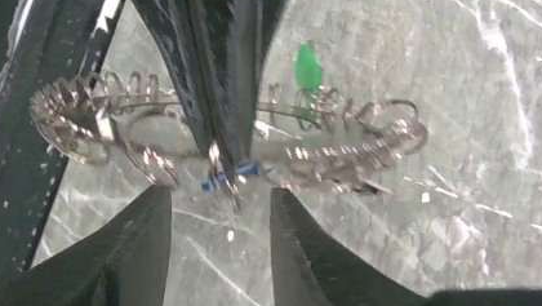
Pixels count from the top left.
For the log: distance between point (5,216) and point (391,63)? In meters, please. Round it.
0.31 metres
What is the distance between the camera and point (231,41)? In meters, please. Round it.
0.13 metres
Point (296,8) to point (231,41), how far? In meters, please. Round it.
0.29 metres
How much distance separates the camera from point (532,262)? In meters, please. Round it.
0.41 metres
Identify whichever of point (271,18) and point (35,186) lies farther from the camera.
point (35,186)
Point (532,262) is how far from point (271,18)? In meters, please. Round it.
0.33 metres
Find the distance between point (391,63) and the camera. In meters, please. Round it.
0.40 metres
